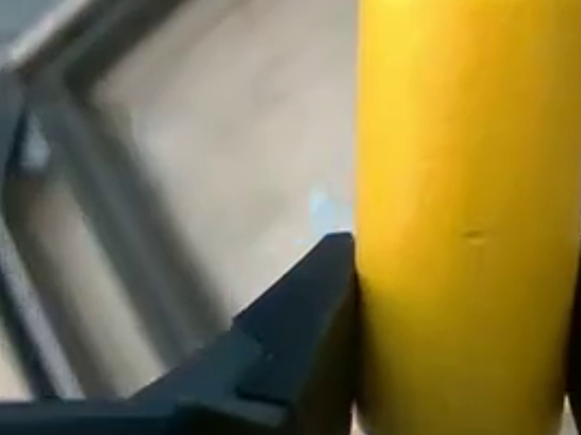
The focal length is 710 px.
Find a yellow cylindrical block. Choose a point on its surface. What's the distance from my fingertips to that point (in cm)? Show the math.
Where the fingertips would meet: at (459, 273), depth ~ 11.0 cm
Yellow cylindrical block: at (477, 46), depth ~ 7.5 cm
Ahead = object depth - fingertip depth = 7.5 - 11.0 = -3.5 cm
Right of the fingertips ~ -0.1 cm
Down from the fingertips ~ -3.0 cm
Total distance = sqrt(ahead**2 + right**2 + down**2) = sqrt((-3.5)**2 + (-0.1)**2 + (-3.0)**2) = 4.6 cm
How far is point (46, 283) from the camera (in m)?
0.286
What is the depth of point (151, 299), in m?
0.269
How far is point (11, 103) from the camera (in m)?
0.298
